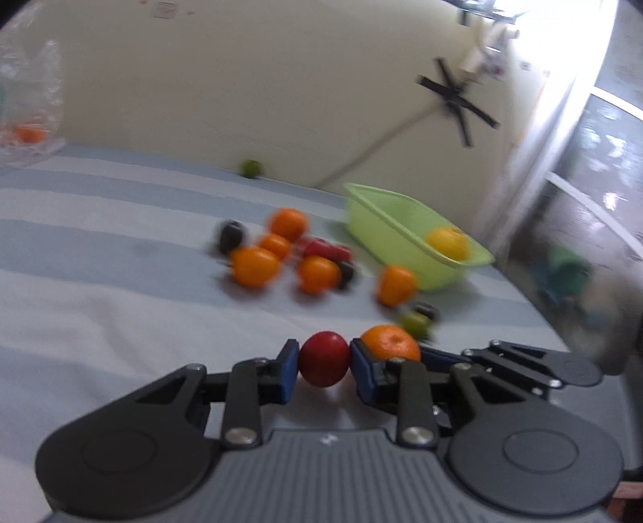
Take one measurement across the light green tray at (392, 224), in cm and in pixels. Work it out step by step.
Actual size ≈ 16.0 cm
Opposite edges: (347, 193), (463, 275)
Apparent size = √((463 - 347)² + (275 - 193)²) = 142 px
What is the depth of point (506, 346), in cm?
16.0
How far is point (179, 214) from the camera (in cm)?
25.2
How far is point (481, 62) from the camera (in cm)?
36.3
